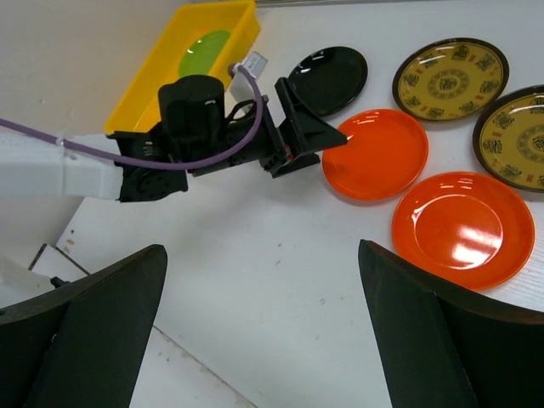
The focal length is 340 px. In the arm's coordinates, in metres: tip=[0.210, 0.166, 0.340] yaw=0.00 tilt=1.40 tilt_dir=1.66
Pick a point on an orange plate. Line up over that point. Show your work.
Orange plate: at (382, 159)
Where the gripper would land: (382, 337)
Error right in the picture: about 0.040 m
Error up in the picture: about 0.238 m
Picture right, in the arm's axes = (cos(yaw), sin(yaw)) = (cos(0.00), sin(0.00)) = (1.000, 0.000)
Picture up, in the arm's axes = (-sin(yaw), cos(yaw)) = (0.000, 1.000)
Move = error right * picture right + error up * picture up = 0.040 * (1.000, 0.000) + 0.238 * (0.000, 1.000) = (0.040, 0.238) m
New position = tip + move = (0.210, 0.166) + (0.040, 0.238) = (0.250, 0.404) m
Distance to move = sqrt(0.040^2 + 0.238^2) = 0.241 m
Lined up already (within 0.02 m)? 0.241 >= 0.02, so no
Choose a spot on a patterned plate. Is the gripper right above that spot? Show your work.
Patterned plate: at (508, 132)
Where the gripper would land: (382, 337)
Error right in the picture: about 0.197 m
Error up in the picture: about 0.232 m
Picture right, in the arm's axes = (cos(yaw), sin(yaw)) = (cos(0.00), sin(0.00)) = (1.000, 0.000)
Picture up, in the arm's axes = (-sin(yaw), cos(yaw)) = (0.000, 1.000)
Move = error right * picture right + error up * picture up = 0.197 * (1.000, 0.000) + 0.232 * (0.000, 1.000) = (0.197, 0.232) m
New position = tip + move = (0.210, 0.166) + (0.197, 0.232) = (0.407, 0.398) m
Distance to move = sqrt(0.197^2 + 0.232^2) = 0.304 m
Lined up (within 0.02 m)? 0.304 >= 0.02, so no
